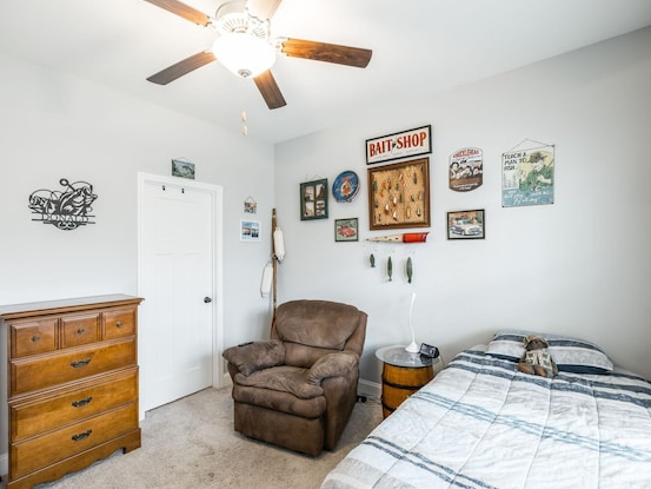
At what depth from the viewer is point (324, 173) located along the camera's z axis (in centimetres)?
369

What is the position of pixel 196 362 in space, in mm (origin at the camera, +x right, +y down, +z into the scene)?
(-1317, 1196, 3415)

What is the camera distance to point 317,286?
12.2ft

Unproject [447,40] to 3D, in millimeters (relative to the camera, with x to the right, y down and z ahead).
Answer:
(788, -1312, 2183)

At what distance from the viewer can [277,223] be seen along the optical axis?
410 cm

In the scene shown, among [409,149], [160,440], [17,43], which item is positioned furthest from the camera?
[409,149]

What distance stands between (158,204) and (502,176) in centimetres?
296

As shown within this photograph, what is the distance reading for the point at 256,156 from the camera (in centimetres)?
395

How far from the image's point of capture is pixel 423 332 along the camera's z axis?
298 cm

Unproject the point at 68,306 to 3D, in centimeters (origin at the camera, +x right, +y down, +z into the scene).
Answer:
(-163, 40, 213)

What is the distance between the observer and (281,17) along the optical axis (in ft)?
6.22

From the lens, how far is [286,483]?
6.69 feet

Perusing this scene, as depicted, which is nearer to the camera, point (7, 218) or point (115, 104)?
point (7, 218)

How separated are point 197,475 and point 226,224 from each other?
88.7 inches

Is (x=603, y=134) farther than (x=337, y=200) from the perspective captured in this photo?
No

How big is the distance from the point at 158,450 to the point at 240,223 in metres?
2.19

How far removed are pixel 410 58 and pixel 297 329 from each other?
7.63 ft

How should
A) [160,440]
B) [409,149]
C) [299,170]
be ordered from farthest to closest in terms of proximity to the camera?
1. [299,170]
2. [409,149]
3. [160,440]

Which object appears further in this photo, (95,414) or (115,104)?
(115,104)

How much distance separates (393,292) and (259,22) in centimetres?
239

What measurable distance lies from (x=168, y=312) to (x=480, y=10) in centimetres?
334

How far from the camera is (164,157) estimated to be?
122 inches

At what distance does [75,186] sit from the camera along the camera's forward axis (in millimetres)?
2554
